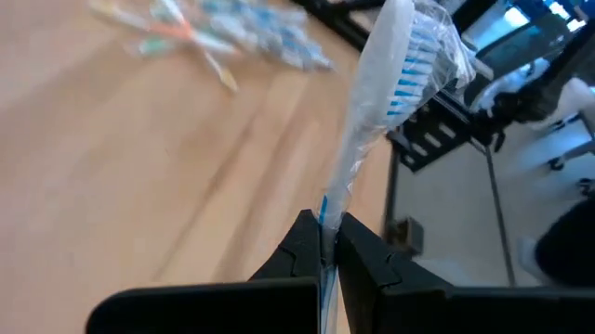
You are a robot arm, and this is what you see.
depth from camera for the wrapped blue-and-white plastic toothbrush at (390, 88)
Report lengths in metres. 0.091 metres
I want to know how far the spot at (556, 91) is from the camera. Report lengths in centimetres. 57.1 centimetres
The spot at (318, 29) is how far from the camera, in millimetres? 612 millimetres
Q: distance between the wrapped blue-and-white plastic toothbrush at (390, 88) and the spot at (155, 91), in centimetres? 33.1 centimetres
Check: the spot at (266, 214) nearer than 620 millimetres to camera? Yes
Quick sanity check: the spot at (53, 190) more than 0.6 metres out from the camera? No
